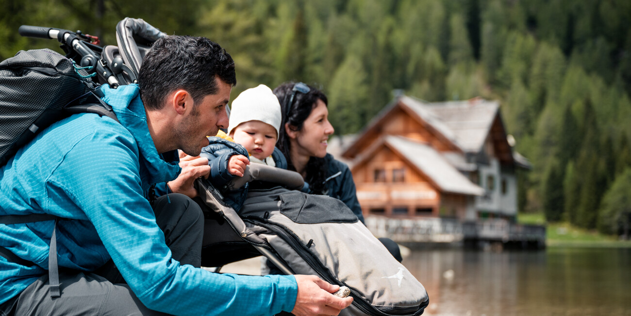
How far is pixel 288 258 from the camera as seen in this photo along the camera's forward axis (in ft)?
8.07

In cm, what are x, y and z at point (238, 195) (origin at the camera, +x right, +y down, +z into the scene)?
(-35, 17, 274)

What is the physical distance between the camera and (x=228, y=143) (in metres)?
2.89

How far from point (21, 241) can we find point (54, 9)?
55.3ft

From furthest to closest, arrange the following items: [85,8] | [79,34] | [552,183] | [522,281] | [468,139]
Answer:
[552,183], [468,139], [85,8], [522,281], [79,34]

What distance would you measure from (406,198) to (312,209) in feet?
109

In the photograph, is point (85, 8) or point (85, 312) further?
point (85, 8)

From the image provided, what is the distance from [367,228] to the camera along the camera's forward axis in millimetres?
2857

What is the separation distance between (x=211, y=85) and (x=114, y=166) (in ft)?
1.56

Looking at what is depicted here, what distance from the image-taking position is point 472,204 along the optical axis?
3869 cm

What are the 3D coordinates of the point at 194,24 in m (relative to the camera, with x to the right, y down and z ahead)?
(-4.64, -5.10, 23.09)

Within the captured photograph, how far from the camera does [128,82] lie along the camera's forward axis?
10.2ft

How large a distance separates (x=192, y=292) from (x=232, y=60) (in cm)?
89

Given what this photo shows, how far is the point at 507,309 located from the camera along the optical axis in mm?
7797

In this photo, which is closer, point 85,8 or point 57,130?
point 57,130

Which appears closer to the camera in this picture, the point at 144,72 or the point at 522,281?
the point at 144,72

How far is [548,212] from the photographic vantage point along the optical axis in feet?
238

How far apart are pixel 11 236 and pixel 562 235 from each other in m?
62.5

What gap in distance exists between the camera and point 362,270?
2408mm

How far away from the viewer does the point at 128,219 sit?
186cm

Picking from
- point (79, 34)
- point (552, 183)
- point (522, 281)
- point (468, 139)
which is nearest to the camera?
point (79, 34)

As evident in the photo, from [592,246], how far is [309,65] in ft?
91.6

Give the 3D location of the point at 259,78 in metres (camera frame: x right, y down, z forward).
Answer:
(-3.74, -5.30, 40.22)
